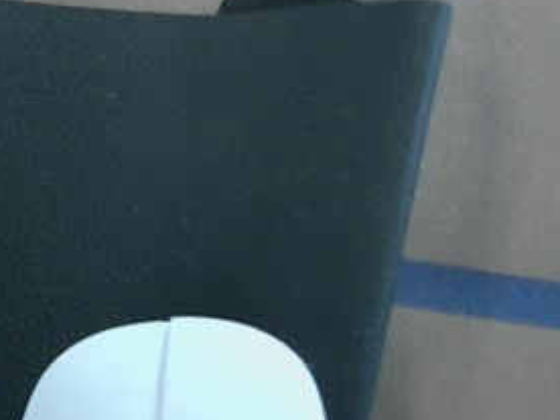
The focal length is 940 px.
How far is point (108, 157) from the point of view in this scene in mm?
186

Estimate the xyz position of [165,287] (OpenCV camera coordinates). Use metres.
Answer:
(-0.022, 0.015, 0.183)

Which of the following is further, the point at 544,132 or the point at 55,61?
the point at 544,132

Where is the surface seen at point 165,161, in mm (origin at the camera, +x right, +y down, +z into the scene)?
(-23, -10, 188)

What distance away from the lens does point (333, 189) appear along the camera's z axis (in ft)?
0.61

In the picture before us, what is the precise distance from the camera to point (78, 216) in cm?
18.3

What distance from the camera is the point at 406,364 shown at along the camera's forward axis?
0.644ft

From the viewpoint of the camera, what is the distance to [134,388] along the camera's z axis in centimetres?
16.3

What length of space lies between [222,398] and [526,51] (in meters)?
0.11

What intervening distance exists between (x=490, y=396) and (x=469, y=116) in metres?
0.06

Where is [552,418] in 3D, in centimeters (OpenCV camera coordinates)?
(5.4, 4.2, 19.9)

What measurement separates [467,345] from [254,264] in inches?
1.89

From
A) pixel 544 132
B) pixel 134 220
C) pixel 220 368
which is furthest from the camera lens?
pixel 544 132

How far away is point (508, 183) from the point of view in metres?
0.21

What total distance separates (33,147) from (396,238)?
0.241 ft

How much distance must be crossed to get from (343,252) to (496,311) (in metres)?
0.04

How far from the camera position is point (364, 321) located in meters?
0.18

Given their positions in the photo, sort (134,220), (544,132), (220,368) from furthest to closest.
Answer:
1. (544,132)
2. (134,220)
3. (220,368)

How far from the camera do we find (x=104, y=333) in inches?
6.76

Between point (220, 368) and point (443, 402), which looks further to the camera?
point (443, 402)

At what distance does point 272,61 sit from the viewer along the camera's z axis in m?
0.19

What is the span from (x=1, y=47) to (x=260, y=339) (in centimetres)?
7.9

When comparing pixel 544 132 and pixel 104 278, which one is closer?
pixel 104 278
